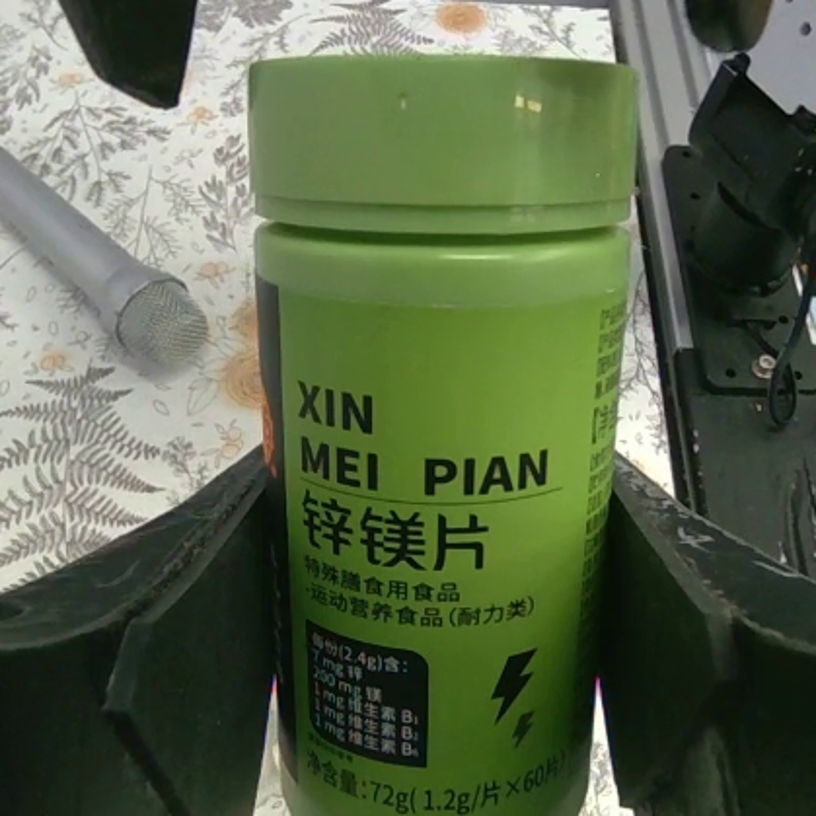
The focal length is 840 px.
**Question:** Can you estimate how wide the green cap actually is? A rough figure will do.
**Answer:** Around 17mm, I'd say.

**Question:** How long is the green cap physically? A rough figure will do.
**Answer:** 44mm.

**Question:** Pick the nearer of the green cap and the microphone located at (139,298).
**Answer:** The green cap is nearer.

